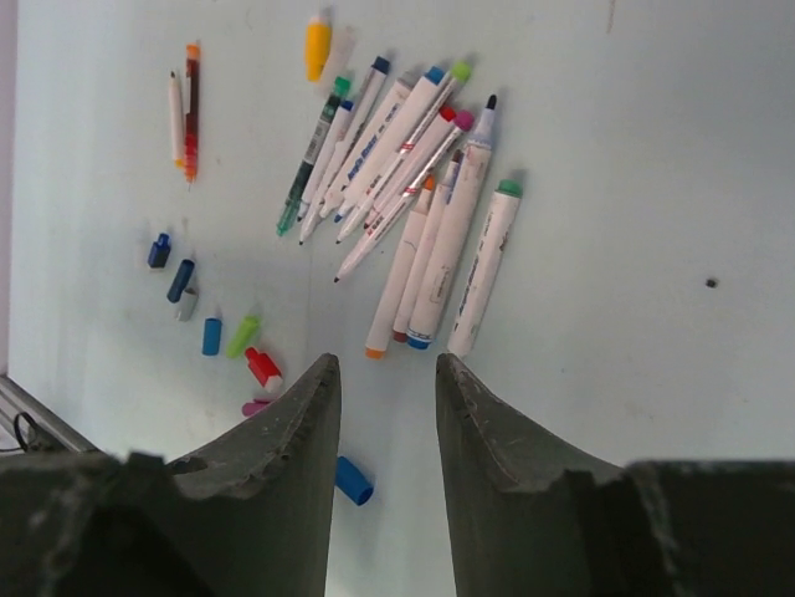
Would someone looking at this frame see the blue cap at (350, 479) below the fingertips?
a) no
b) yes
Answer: b) yes
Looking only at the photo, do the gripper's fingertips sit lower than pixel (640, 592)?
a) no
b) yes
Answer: a) no
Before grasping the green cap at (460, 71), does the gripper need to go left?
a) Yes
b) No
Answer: b) No
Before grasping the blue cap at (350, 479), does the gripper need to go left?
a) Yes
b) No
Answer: a) Yes
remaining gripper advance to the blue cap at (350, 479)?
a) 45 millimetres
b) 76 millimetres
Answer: a) 45 millimetres
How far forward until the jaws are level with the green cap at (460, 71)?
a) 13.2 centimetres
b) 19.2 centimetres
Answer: b) 19.2 centimetres
